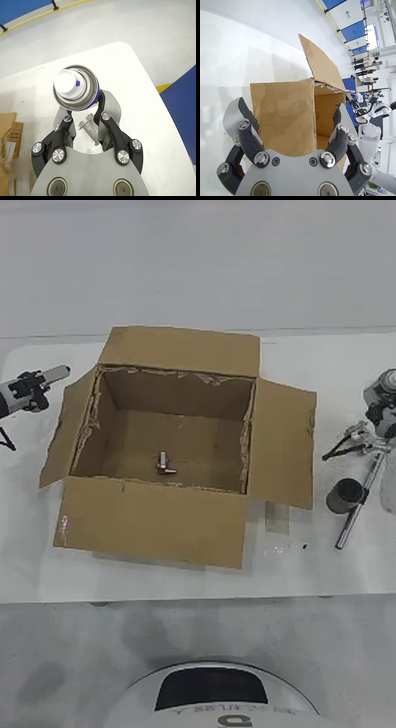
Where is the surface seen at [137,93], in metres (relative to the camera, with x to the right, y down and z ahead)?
(0.116, -0.015, 0.266)

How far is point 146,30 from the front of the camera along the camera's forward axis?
1310mm

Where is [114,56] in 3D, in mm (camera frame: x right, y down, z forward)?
(58, -152, 323)

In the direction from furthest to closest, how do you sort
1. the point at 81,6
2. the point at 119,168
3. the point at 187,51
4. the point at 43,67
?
the point at 81,6, the point at 187,51, the point at 43,67, the point at 119,168

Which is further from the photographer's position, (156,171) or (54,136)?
(156,171)

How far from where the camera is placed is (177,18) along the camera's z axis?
135.3 cm

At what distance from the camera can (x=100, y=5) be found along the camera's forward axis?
5.638ft

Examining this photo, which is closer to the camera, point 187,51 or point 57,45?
point 187,51

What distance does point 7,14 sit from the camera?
1666mm

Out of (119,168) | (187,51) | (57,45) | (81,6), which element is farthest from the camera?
(81,6)

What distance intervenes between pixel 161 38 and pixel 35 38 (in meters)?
2.161

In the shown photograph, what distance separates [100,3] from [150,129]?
2.597 meters

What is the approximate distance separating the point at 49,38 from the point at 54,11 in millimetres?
995

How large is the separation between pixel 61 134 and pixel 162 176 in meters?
0.260

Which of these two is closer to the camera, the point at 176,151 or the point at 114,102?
the point at 114,102

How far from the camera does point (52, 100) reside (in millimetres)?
289

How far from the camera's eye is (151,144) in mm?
217

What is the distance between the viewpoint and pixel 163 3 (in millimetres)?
1524

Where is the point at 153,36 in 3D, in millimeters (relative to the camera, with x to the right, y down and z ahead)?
(821, -924, 1261)

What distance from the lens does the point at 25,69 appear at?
129.4 centimetres

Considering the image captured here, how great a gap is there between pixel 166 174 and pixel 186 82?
64.8 centimetres

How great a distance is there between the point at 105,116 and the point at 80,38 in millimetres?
1674

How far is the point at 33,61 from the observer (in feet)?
4.402
